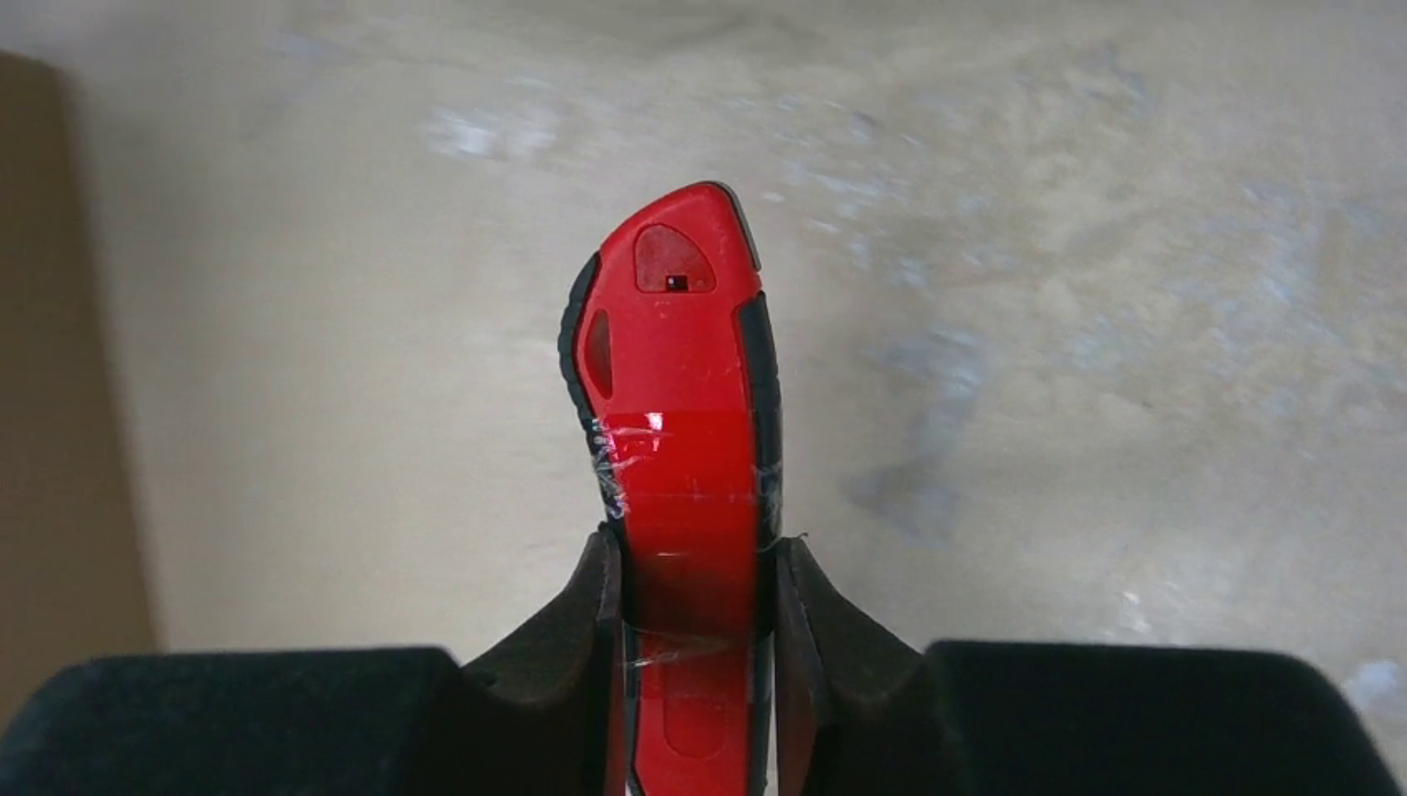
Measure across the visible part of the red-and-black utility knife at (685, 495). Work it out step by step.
Actual span ~ 3.1 cm
Edge pixels: (606, 508), (778, 480)
Span in the image = sqrt((778 - 606)**2 + (508 - 480)**2) = 174 px
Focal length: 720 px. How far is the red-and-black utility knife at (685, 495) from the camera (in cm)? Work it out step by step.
Distance = focal length * actual span / span in the image = 720 * 3.1 / 174 = 12.8 cm
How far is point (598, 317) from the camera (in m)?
0.13
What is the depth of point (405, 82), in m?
0.23
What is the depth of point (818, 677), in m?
0.07
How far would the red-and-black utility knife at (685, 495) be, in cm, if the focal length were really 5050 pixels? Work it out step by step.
Distance = focal length * actual span / span in the image = 5050 * 3.1 / 174 = 90.0 cm
